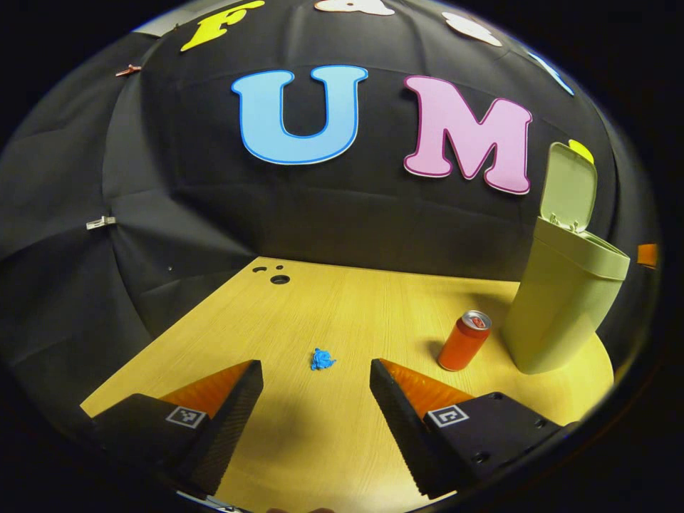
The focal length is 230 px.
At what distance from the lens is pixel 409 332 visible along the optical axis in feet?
1.398

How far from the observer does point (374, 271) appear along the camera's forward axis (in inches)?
26.39

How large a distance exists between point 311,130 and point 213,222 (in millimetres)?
419

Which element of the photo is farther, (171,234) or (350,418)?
(171,234)

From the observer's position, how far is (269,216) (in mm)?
593

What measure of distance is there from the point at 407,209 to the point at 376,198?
0.083 m

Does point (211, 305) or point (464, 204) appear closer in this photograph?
point (211, 305)

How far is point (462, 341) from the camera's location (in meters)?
0.296

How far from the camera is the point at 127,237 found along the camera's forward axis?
1.488 ft

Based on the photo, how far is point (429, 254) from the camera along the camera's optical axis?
0.605 m

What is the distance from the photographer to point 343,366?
1.089 feet

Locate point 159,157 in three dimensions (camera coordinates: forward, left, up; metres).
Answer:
(0.465, 0.535, 0.354)

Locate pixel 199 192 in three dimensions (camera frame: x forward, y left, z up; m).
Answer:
(0.550, 0.411, 0.220)

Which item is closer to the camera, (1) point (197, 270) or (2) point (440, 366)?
(2) point (440, 366)

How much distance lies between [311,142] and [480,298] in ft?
2.073

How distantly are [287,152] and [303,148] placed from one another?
1.55 inches

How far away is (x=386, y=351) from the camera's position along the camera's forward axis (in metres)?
0.374
